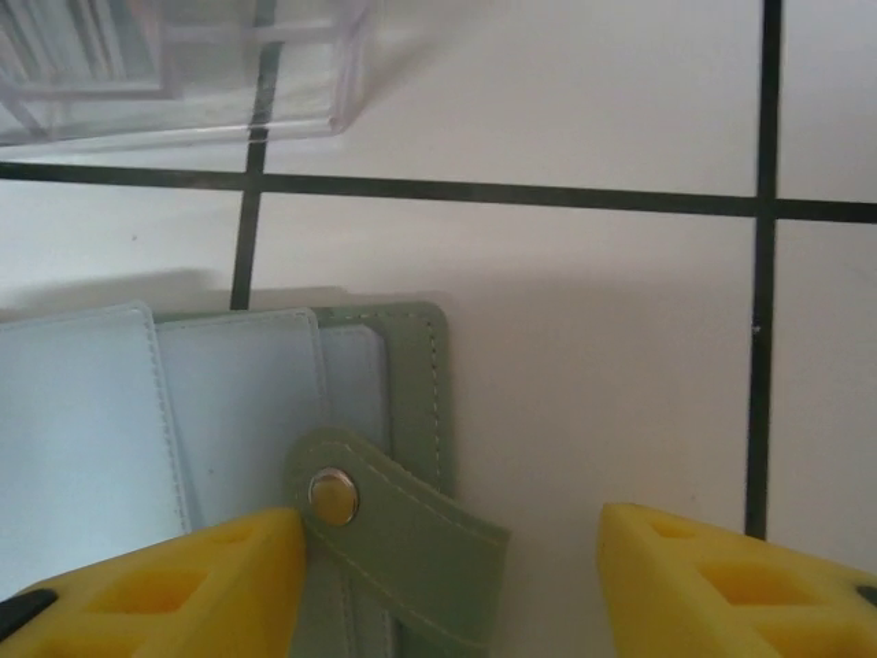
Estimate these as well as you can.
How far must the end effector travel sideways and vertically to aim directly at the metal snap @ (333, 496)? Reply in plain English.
Centering the claw on the metal snap @ (333, 496) means moving it 2.1 centimetres to the left and 0.3 centimetres up.
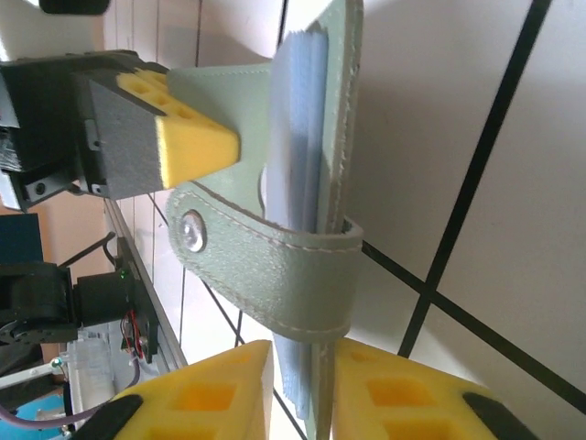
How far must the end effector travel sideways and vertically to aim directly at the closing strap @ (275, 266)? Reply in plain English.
Centering the claw on the closing strap @ (275, 266) means moving it 0.5 centimetres to the left and 3.7 centimetres up.
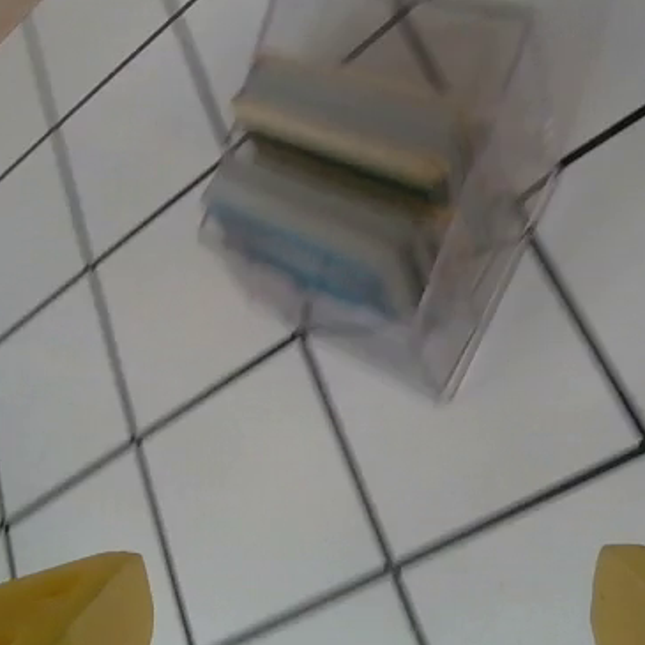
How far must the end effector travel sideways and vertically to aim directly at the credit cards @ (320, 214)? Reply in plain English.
Centering the claw on the credit cards @ (320, 214) means moving it 1.3 centimetres to the left and 0.7 centimetres up.
